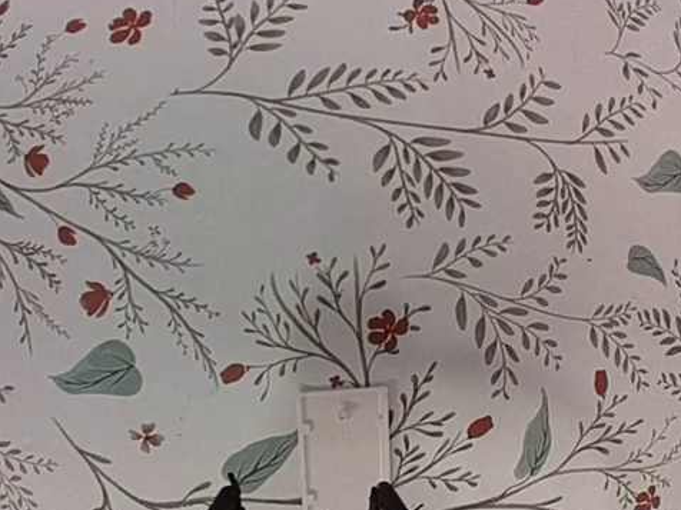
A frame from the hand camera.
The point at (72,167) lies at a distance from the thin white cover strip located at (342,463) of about 5 inches.
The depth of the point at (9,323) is 6 inches.
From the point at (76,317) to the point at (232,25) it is 5 inches.
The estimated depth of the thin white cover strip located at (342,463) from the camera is 6 inches.
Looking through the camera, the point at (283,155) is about 6 inches away.
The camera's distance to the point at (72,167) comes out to 6 inches.
